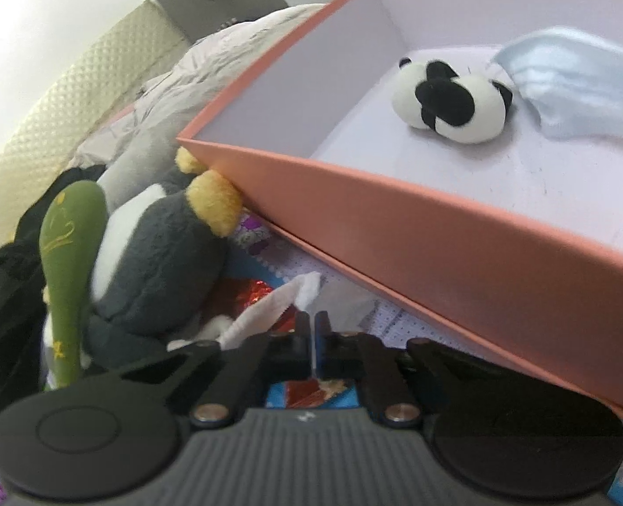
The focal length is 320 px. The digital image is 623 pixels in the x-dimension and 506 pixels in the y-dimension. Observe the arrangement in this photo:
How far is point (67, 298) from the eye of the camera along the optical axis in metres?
0.23

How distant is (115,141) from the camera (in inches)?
32.03

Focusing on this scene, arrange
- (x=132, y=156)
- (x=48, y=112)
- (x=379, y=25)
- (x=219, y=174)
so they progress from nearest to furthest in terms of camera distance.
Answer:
(x=219, y=174) < (x=379, y=25) < (x=132, y=156) < (x=48, y=112)

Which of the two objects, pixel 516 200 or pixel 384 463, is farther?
pixel 516 200

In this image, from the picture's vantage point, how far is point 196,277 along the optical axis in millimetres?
234

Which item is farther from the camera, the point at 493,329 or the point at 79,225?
the point at 79,225

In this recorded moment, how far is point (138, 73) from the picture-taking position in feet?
4.63

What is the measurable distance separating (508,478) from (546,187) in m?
0.20

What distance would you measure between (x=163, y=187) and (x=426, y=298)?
25.6 cm

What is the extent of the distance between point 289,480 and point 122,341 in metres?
0.26

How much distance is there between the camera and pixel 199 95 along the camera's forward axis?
499 mm

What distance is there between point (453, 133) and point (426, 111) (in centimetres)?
3.0

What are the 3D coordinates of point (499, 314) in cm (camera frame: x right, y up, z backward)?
(6.0, -2.0, -9.2)

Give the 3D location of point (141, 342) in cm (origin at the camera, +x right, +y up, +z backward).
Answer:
(-14.7, -8.0, -25.1)

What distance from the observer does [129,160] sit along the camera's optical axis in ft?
1.55

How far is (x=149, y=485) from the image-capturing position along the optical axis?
0.04 metres

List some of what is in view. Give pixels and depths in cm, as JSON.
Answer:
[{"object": "panda plush", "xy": [452, 100], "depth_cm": 18.3}]

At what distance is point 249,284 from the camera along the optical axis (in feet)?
0.86
